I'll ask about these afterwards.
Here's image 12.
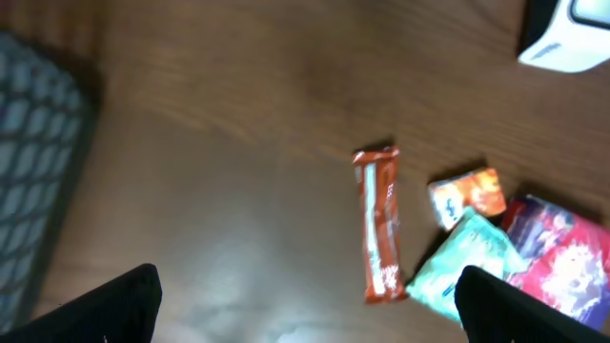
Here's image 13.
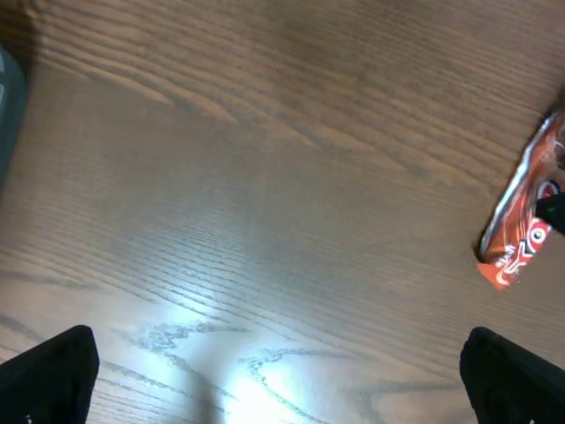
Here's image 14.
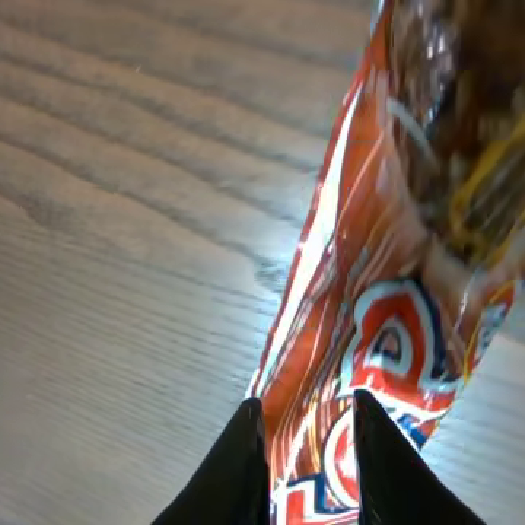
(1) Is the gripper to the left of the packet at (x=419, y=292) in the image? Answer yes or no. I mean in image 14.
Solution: yes
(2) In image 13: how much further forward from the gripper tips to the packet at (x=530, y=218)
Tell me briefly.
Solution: The packet at (x=530, y=218): 235 millimeters.
